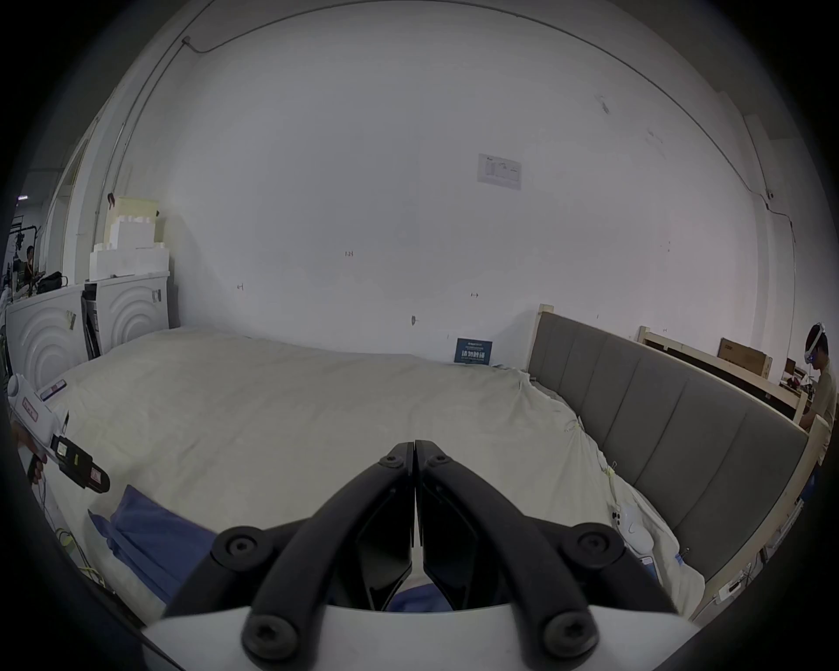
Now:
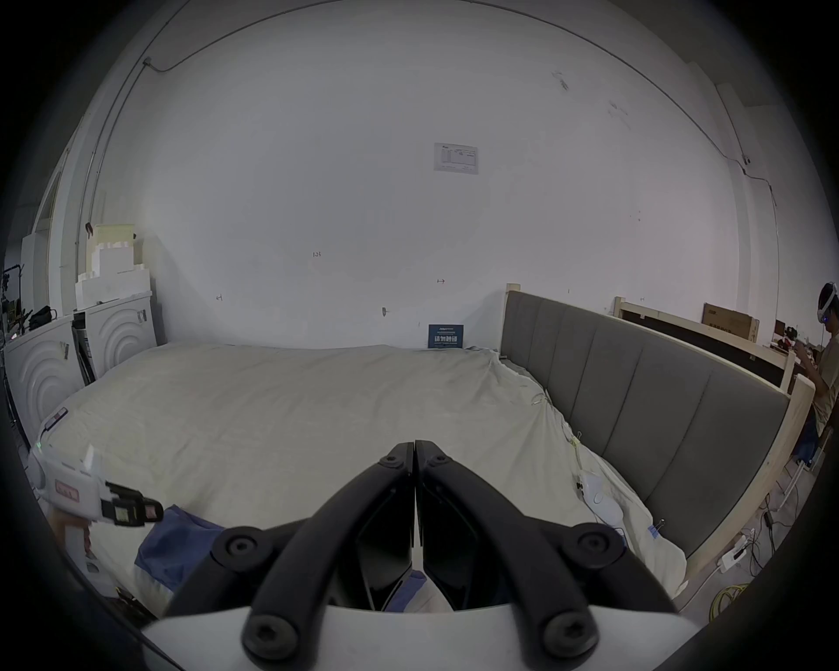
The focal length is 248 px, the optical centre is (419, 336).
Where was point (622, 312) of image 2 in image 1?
[646, 342]
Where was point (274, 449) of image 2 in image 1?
[295, 460]
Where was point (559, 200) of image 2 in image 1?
[595, 224]
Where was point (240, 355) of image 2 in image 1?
[257, 349]
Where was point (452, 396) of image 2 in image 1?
[486, 416]
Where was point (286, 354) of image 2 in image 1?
[307, 354]
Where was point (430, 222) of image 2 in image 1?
[468, 233]
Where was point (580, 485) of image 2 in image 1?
[616, 515]
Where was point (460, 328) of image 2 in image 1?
[489, 344]
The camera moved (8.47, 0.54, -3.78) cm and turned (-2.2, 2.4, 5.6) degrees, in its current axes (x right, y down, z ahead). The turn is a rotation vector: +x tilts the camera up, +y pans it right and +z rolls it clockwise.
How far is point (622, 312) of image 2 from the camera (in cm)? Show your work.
Same point in image 1: (646, 342)
Lens distortion: too large to triangulate
Depth: about 124.5 cm
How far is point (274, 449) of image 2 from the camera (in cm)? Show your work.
Same point in image 1: (295, 460)
Lens distortion: too large to triangulate
Depth: about 46.3 cm
